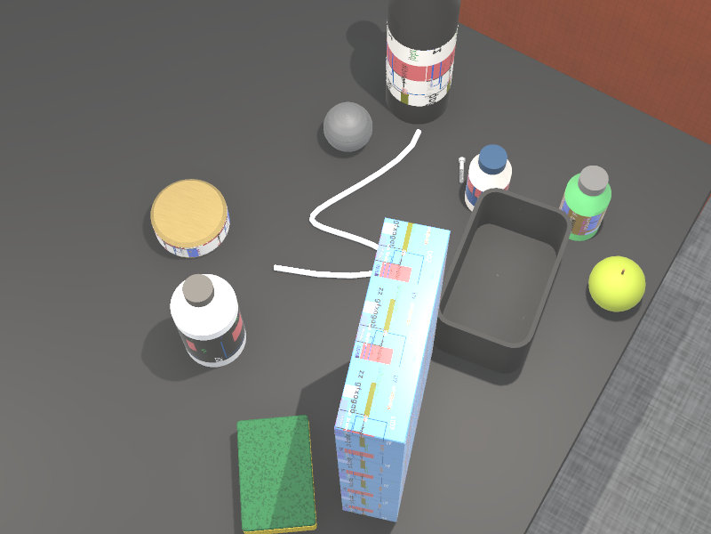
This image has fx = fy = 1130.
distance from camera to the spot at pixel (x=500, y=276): 1.25 m
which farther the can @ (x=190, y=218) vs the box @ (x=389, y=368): the can
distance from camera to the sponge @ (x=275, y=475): 1.14 m
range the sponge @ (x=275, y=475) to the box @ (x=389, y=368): 0.30 m
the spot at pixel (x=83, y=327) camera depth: 1.24 m
